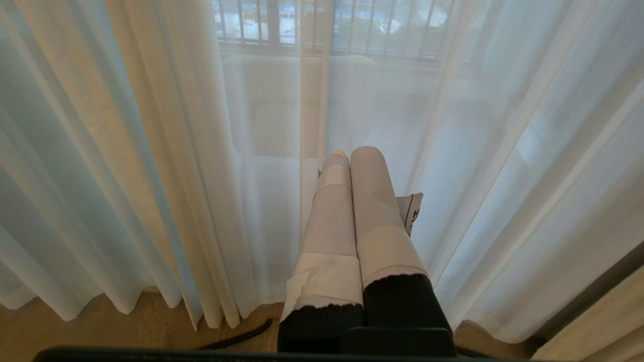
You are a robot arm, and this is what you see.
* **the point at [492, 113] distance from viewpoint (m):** 0.52
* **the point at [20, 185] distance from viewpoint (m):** 0.73
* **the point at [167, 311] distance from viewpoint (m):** 1.14
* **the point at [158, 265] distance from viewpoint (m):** 0.97
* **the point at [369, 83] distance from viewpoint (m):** 0.52
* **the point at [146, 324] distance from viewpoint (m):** 1.11
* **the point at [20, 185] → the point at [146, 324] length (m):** 0.62
